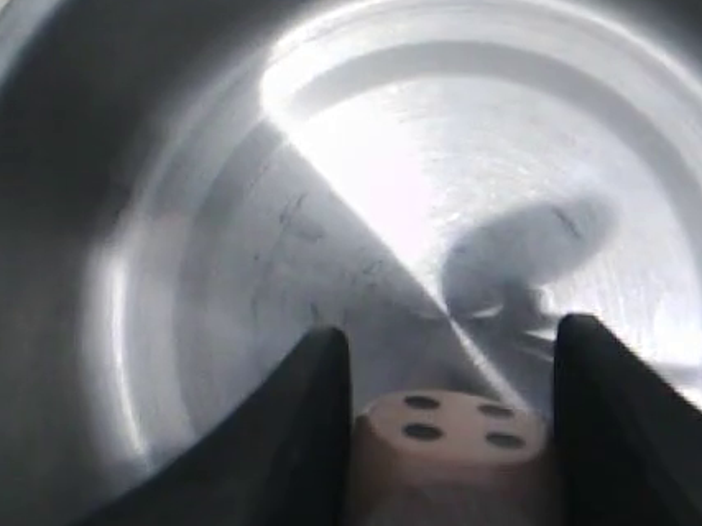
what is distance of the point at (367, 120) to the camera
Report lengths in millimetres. 170 mm
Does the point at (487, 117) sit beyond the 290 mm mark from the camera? no
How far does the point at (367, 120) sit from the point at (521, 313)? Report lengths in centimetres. 5.2 cm
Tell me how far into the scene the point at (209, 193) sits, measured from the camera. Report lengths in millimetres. 174 mm
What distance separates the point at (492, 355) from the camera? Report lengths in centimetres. 16.7 cm
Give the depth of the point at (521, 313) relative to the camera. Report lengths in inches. 6.5 in
